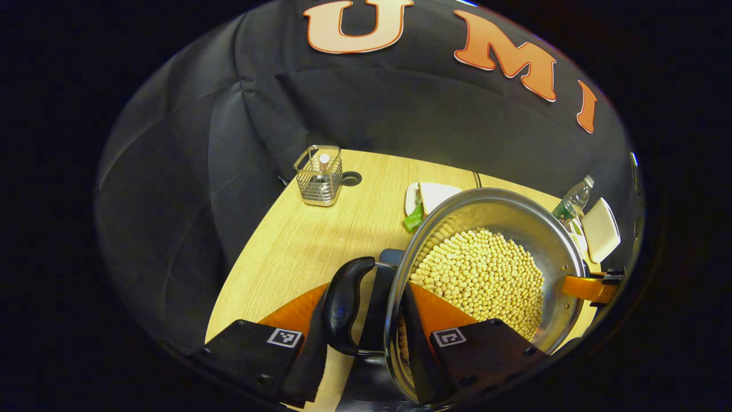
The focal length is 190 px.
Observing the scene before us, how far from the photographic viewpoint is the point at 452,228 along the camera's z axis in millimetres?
188

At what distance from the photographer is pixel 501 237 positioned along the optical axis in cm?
18.8

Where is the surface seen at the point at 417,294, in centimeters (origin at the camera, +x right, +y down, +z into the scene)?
(3.7, 6.9, 11.1)

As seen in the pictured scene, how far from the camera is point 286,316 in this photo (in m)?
0.08

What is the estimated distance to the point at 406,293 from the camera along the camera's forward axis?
11.4 centimetres

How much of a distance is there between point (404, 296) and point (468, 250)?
11.6cm

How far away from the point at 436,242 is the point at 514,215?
0.12m

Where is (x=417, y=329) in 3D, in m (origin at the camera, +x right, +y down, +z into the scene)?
(0.027, 0.073, 0.072)

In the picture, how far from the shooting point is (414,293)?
0.11 metres

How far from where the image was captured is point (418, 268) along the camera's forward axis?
16.8cm

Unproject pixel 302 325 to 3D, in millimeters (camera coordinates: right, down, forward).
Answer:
(-36, 75, 77)

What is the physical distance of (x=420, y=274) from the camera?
16.1 cm

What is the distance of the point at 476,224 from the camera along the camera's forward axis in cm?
19.5

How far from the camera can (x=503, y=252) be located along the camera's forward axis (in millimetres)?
174
